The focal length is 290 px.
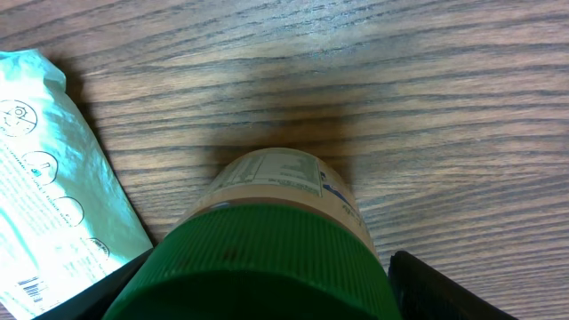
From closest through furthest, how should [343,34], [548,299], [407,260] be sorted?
[407,260] → [343,34] → [548,299]

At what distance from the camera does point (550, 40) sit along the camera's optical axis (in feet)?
0.358

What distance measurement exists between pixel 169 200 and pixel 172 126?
0.117ft

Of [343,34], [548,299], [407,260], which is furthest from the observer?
[548,299]

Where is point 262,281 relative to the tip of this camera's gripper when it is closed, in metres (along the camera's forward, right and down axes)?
(-0.041, -0.003, -0.012)

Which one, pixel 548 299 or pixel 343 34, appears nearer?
pixel 343 34

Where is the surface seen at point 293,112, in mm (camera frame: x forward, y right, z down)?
(122, 5, -20)

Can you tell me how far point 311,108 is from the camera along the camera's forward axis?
0.398ft

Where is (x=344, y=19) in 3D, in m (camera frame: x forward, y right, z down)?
(0.112, 0.024, -0.054)

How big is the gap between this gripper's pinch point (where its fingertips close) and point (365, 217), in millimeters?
55

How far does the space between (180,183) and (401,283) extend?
9.9cm

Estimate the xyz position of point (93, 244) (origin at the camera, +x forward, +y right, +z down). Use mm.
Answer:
(118, -78, 35)

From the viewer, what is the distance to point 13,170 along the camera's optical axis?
10.7 cm

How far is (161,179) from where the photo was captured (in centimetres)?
13.4

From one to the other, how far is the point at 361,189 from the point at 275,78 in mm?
61

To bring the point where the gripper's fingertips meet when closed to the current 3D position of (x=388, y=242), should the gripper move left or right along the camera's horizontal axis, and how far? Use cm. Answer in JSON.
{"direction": "right", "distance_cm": 5.0}

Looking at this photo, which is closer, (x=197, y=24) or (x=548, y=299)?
(x=197, y=24)

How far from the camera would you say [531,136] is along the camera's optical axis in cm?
11.9

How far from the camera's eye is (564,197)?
124 millimetres

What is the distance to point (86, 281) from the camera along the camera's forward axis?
12.9 cm

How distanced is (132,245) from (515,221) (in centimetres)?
17.2

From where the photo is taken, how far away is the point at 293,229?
2.65 inches

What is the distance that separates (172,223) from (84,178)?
4.3cm

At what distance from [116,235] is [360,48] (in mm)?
129

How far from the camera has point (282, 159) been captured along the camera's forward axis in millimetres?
111

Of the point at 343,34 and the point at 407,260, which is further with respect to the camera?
the point at 343,34

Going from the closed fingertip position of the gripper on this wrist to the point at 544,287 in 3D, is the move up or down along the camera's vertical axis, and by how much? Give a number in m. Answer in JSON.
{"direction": "down", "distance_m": 0.026}
